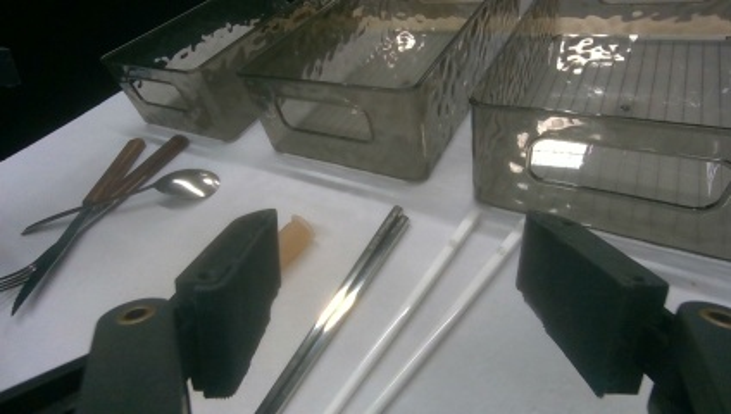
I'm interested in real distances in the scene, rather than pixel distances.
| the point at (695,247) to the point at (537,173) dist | 3.3 inches |
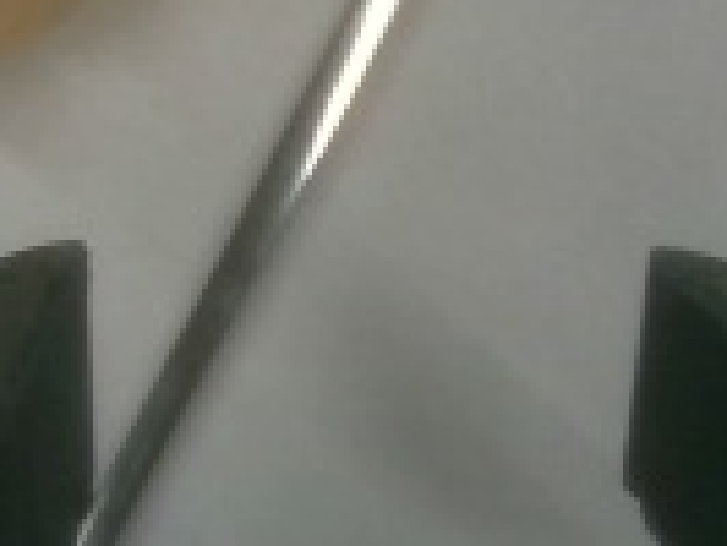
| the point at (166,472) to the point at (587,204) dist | 2.4 inches |
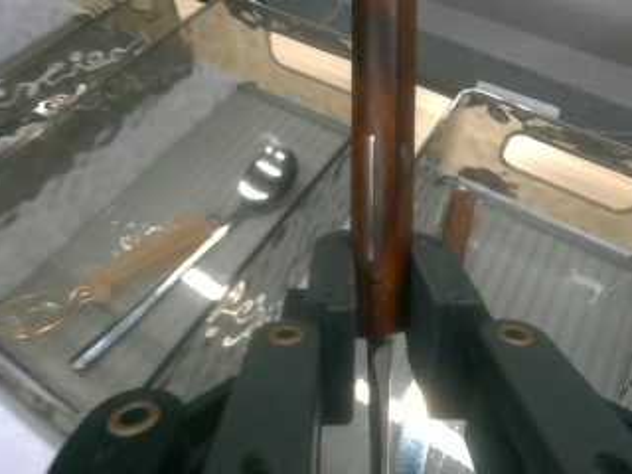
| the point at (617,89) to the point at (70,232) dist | 64.6 inches |
